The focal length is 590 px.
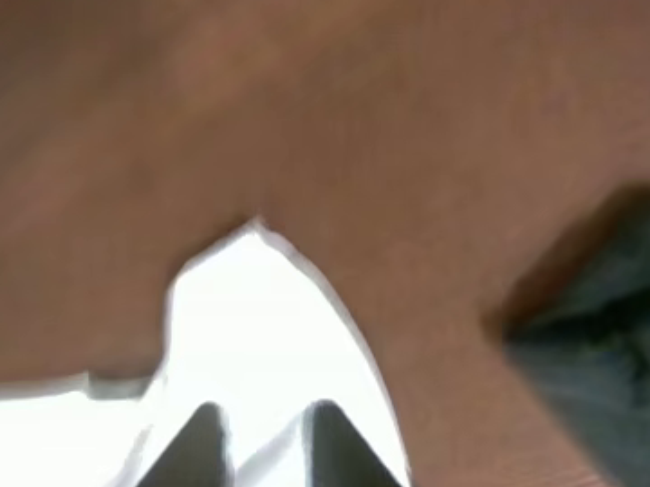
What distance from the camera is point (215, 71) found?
27.1cm

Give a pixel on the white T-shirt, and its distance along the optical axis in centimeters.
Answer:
[255,321], 28.2 centimeters

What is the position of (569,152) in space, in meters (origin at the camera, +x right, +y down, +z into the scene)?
(0.096, -0.037, 0.241)

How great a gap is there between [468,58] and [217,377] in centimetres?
18.7

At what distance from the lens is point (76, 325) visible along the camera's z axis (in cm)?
30.7

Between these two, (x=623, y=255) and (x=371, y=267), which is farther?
(x=371, y=267)

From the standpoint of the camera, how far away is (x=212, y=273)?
0.932ft

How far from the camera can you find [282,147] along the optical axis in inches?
10.54

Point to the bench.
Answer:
[235,89]

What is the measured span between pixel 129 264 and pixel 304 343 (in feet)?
0.325

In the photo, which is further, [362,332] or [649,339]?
[362,332]

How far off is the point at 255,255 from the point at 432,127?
0.325 ft

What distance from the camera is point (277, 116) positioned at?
0.267 metres

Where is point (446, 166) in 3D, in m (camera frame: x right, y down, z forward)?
(0.051, -0.033, 0.252)

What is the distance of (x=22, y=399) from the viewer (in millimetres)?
321

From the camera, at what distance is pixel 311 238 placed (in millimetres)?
270

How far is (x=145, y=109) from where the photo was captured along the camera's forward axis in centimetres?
28.2

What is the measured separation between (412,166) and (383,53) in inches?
1.99

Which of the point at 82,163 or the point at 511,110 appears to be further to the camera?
the point at 82,163
